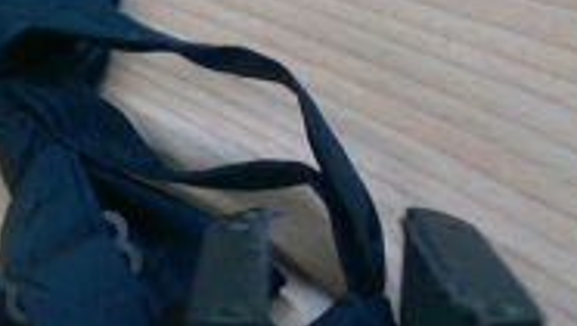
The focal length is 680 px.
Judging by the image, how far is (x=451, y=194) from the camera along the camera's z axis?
12.3 centimetres

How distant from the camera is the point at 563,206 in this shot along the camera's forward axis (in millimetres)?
118

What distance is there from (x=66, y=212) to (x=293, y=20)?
0.080 meters

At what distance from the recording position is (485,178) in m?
0.124

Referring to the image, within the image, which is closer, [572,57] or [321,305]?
[321,305]

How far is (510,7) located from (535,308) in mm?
94

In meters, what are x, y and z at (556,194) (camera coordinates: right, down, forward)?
(0.048, 0.006, 0.120)

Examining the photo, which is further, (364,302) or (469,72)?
(469,72)

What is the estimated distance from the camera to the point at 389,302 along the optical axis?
0.308 feet

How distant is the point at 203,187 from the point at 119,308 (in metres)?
0.039

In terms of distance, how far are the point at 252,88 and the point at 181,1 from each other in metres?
0.035

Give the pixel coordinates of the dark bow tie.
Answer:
(79, 246)

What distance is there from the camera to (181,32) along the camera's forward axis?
0.519ft

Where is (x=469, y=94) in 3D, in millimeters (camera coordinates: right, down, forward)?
(36, -13, 136)

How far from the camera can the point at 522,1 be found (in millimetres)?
149

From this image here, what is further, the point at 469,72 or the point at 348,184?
the point at 469,72

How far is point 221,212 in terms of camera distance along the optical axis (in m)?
0.118

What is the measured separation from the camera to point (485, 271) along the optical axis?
0.261 ft
